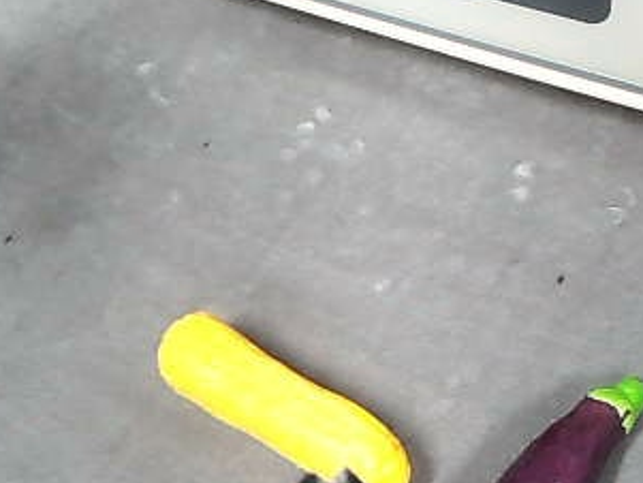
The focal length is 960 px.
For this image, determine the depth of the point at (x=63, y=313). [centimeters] Somewhere near 49.9 cm.
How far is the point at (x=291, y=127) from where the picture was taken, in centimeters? Roughly 54.2 cm.
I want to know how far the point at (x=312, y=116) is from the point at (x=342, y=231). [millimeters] That's roughly 83 mm.
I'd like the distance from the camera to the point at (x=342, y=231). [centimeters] The point at (x=342, y=231) sits about 49.6 cm away.
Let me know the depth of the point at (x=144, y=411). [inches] Roughly 18.0 in.
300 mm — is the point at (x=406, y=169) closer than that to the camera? nope
